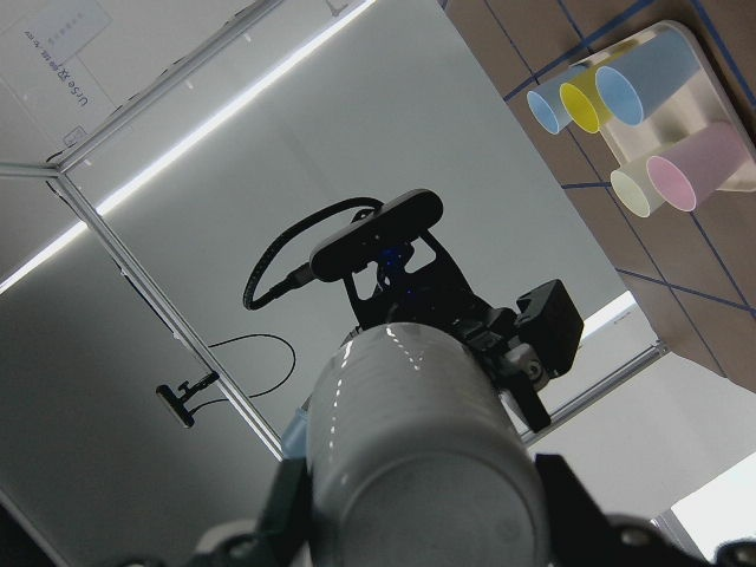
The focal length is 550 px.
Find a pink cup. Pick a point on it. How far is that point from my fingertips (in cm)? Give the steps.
Where the fingertips would meet: pixel (420, 481), depth ≈ 16.0 cm
Pink cup: pixel (693, 168), depth ≈ 59.2 cm
Forward = object depth - fingertip depth = 59.2 - 16.0 = 43.2 cm
Right of the fingertips ≈ 32.7 cm
Down from the fingertips ≈ -18.2 cm
Total distance = sqrt(forward^2 + right^2 + down^2) = sqrt(43.2^2 + 32.7^2 + (-18.2)^2) = 57.2 cm
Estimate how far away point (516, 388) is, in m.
0.26
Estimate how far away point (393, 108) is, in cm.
230.3
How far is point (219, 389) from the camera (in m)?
1.47
